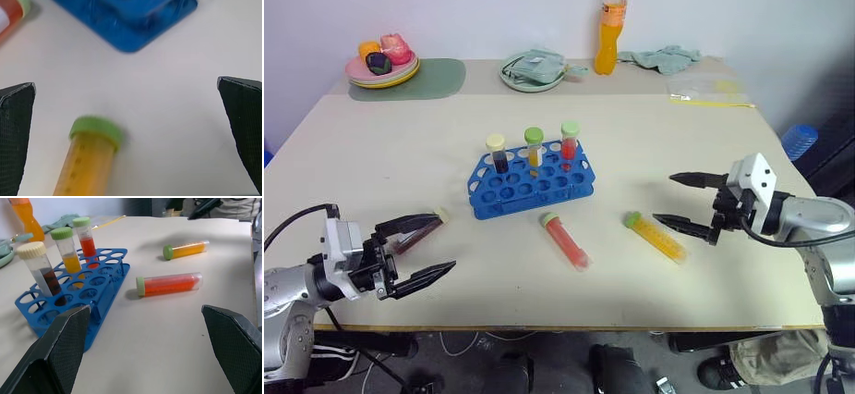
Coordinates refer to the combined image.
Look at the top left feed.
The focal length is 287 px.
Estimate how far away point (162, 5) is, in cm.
24.8
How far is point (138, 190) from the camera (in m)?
0.19
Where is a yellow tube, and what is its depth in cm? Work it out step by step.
Location: (90, 158)
Edge pixels: (66, 155), (111, 168)
Apparent size = √((111 - 66)² + (168 - 155)²) = 47 px
Actual size ≈ 2.9 cm
Distance = focal length · actual size / apparent size = 287 · 2.9 / 47 = 17.7 cm
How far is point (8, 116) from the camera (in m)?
0.08
